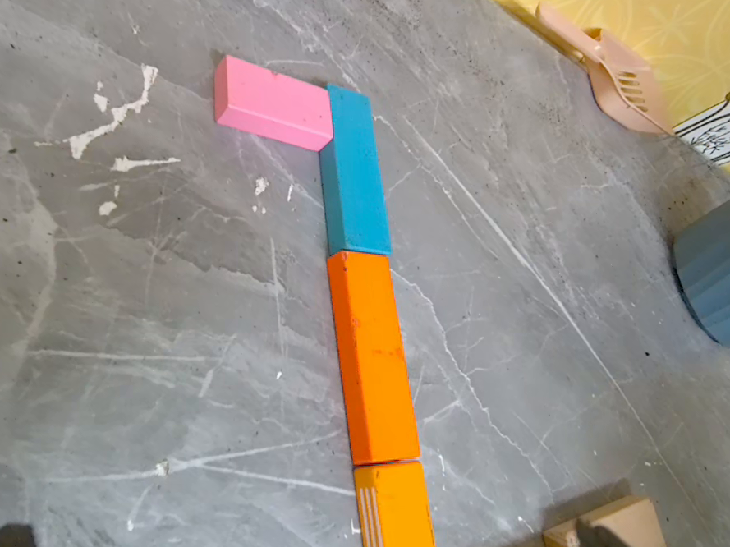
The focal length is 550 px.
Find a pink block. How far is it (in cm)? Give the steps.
Pixel: (266, 104)
Opposite edges: (215, 87), (332, 122)
Size in pixels = √((332 - 215)² + (122 - 87)²) = 122 px
True size ≈ 6.3 cm
Distance from the camera = focal length × true size / size in pixels = 550 × 6.3 / 122 = 28.4 cm
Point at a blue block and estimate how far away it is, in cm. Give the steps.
Pixel: (348, 159)
Opposite edges: (343, 89), (360, 252)
Size in pixels = √((360 - 343)² + (252 - 89)²) = 164 px
True size ≈ 8.8 cm
Distance from the camera = focal length × true size / size in pixels = 550 × 8.8 / 164 = 29.5 cm
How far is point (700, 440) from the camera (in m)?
0.406
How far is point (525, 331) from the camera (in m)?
0.336
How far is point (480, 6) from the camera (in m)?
0.455
